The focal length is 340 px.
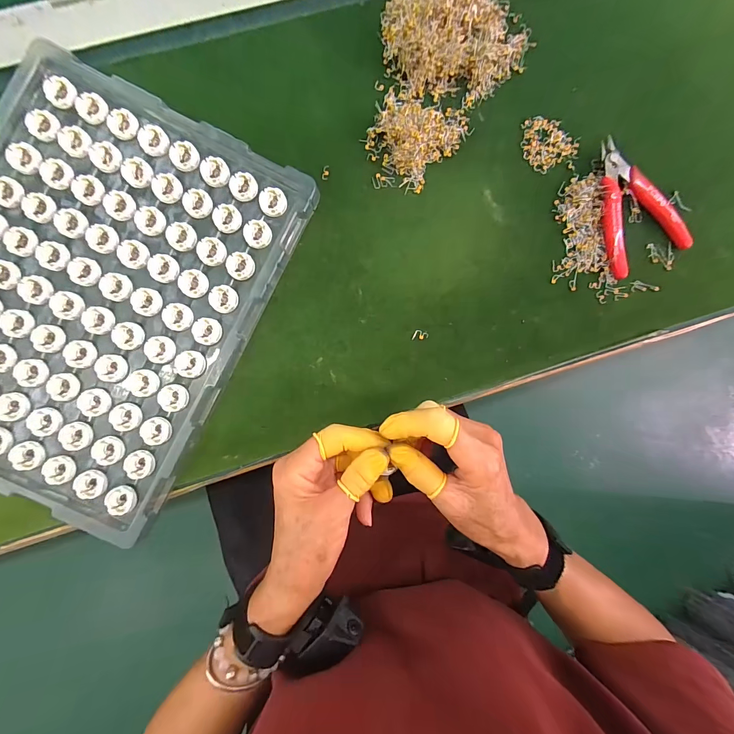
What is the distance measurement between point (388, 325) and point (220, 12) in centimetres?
32.0

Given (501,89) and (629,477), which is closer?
(501,89)

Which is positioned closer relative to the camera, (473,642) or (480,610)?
(473,642)

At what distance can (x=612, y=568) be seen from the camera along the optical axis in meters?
1.32

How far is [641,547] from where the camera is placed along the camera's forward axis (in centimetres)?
122.8

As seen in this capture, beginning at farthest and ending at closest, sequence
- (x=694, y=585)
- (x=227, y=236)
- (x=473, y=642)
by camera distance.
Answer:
(x=694, y=585) → (x=227, y=236) → (x=473, y=642)

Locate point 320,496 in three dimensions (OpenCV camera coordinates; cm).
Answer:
(-3.2, 8.9, 23.5)

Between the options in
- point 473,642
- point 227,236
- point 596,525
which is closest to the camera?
point 473,642

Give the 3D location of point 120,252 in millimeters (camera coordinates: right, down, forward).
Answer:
(-208, -96, 286)

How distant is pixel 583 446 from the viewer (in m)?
1.41

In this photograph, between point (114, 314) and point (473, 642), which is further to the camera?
point (114, 314)

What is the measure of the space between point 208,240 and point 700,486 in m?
1.51

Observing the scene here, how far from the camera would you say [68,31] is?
0.29m

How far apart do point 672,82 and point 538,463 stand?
61.06 inches

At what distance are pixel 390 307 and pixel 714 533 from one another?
1421 mm

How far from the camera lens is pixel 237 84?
31.1 centimetres

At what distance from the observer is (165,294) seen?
29.2cm

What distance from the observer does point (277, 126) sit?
1.026ft

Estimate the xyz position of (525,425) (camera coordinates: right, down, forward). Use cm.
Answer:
(75.9, 27.9, 162.8)

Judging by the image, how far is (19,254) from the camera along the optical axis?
0.28 meters

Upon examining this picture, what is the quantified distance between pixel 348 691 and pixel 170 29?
54.0 cm

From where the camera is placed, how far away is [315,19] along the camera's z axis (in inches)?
12.42

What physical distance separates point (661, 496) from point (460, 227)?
1.38 m
